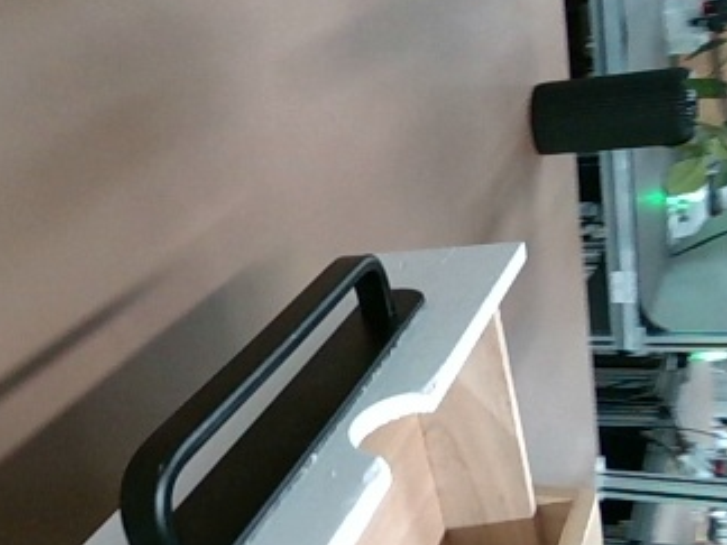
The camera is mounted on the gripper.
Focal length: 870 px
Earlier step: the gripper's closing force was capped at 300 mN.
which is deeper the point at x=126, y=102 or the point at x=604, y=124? point at x=604, y=124
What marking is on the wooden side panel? The side panel has visible wood grain.
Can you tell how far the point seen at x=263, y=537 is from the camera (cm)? 22.6
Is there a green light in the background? Yes, a green light is glowing in the background.
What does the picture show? A wooden drawer-like box with a pale front and a black handle sits on a brownish surface, with a dark cylinder and a cluttered room behind it.
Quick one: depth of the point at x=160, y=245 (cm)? 46.0
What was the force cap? The closing force was capped at 300 mN.
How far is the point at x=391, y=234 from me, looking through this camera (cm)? 75.4
